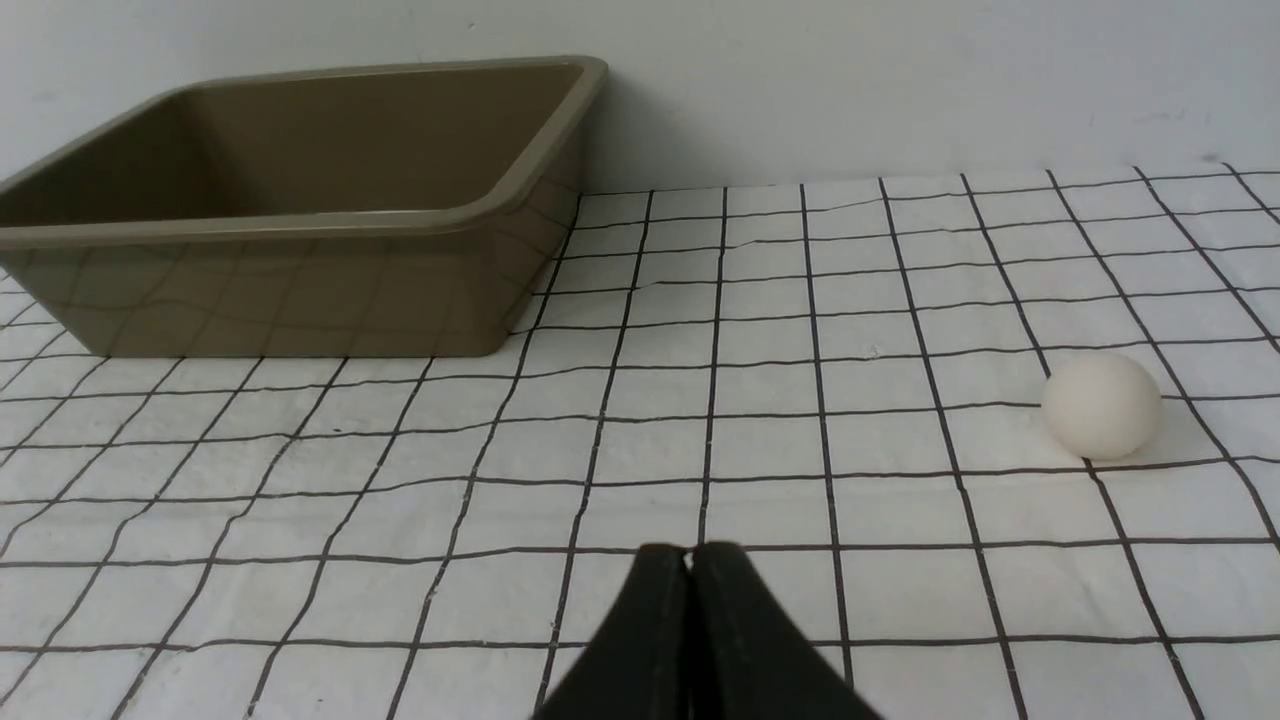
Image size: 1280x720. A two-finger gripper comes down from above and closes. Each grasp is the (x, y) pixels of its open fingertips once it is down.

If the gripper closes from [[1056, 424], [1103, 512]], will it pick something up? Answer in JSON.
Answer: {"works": false, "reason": "finger_hits_object"}

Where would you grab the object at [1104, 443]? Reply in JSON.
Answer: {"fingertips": [[1020, 390], [1190, 457]]}

